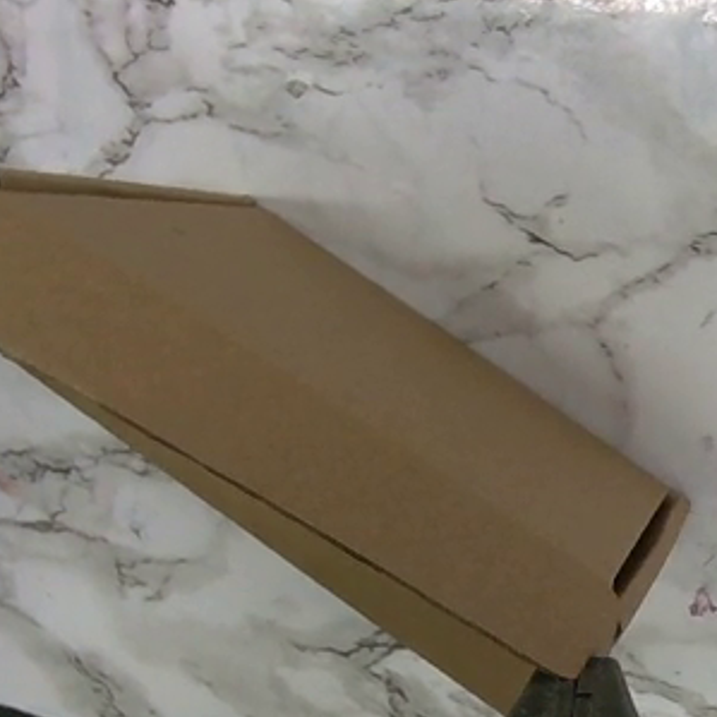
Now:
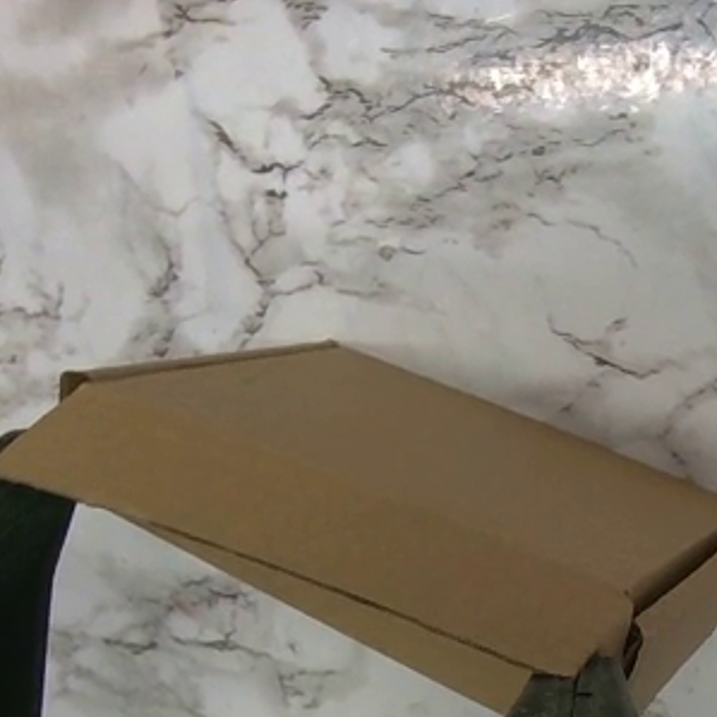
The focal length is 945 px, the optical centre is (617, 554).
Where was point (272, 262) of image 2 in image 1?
[148, 81]
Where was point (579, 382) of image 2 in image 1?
[508, 259]
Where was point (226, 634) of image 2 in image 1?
[52, 513]
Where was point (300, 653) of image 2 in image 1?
[146, 538]
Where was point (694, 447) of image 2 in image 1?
[625, 339]
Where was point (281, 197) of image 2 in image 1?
[167, 5]
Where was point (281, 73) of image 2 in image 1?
out of view
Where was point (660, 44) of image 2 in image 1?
out of view
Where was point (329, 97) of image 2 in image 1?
out of view
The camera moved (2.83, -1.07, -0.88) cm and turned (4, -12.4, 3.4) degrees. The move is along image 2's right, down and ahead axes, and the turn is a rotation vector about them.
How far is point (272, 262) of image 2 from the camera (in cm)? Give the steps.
Same point in image 1: (148, 81)
Lens distortion: too large to triangulate
Depth by eye: about 25.8 cm
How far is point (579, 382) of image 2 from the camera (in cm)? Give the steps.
Same point in image 1: (508, 259)
Lens distortion: small
Corrected for the turn = (508, 259) rotated by (-4, 12.4, -3.4) degrees = (698, 332)
Disparity in x = 698 - 579 = 119 px
Pixels from centre = 698 - 617 = 81 px
Depth = (focal length * move right - pixels from centre * move ahead) / disparity = (945 * 2.83 - 81 * (-0.88)) / 119 = (2674.35 - (-71.28)) / 119 = 2745.63 / 119 = 23.1 cm
